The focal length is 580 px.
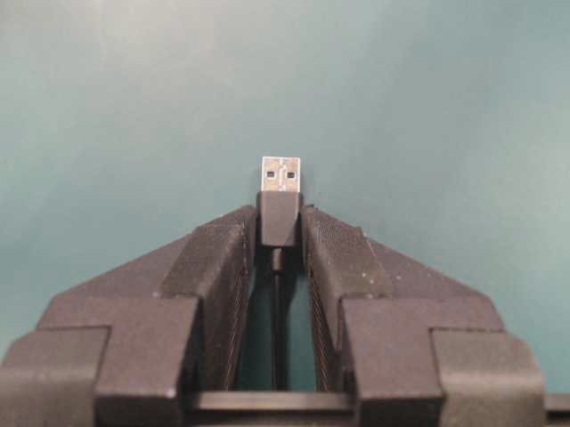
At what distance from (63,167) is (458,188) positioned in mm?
109

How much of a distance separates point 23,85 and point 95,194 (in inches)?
1.65

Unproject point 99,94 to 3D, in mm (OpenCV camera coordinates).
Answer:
(-53, -37, 168)

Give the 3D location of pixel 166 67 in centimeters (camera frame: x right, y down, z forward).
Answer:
(-3.4, -4.6, 17.0)

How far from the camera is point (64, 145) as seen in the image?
16.3 centimetres

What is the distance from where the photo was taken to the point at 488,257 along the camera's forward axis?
151 mm

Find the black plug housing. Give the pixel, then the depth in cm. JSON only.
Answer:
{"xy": [279, 219], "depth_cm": 16.4}

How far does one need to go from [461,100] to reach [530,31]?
0.034m

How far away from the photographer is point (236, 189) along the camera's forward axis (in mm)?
160

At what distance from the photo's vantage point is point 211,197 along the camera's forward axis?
159mm

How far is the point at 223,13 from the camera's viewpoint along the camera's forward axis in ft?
0.582

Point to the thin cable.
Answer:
(279, 312)

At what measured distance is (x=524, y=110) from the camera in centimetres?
16.8

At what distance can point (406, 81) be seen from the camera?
6.72 inches

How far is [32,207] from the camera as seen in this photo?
0.516 ft
